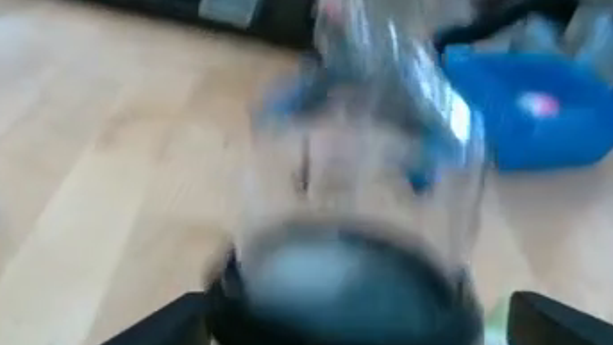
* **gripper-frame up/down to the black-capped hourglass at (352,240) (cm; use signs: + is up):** 2.4
